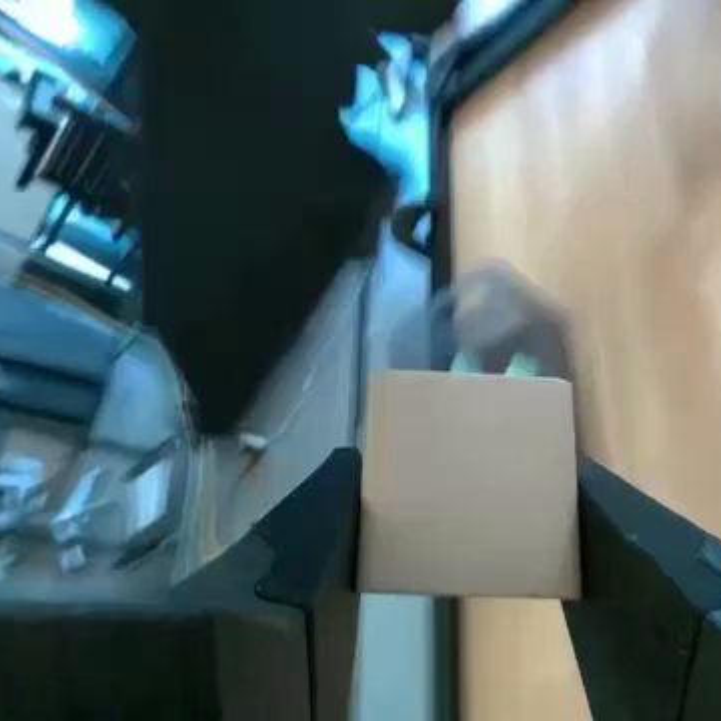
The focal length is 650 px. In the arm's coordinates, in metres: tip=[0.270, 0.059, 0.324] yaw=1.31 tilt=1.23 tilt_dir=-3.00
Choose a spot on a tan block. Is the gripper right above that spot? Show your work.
Tan block: at (469, 487)
Spot straight below the gripper: right of the image
Gap right in the image ≈ 0.012 m, ignoring height (the point only appears left of the landing spot because of the viewpoint)
Gap up in the image ≈ -0.011 m
Image right, in the arm's axes = (cos(yaw), sin(yaw)) = (cos(1.31), sin(1.31)) = (0.258, 0.966)
Image up, in the arm's axes = (-sin(yaw), cos(yaw)) = (-0.966, 0.258)
Move = gap right * image right + gap up * image up = 0.012 * (0.258, 0.966) + (-0.011) * (-0.966, 0.258) = (0.014, 0.009) m
Goal = tip + move = (0.270, 0.059) + (0.014, 0.009) = (0.284, 0.068) m
Length of the move = sqrt(0.014^2 + 0.009^2) = 0.017 m
Lined up (within 0.02 m)? 0.017 < 0.02, so yes
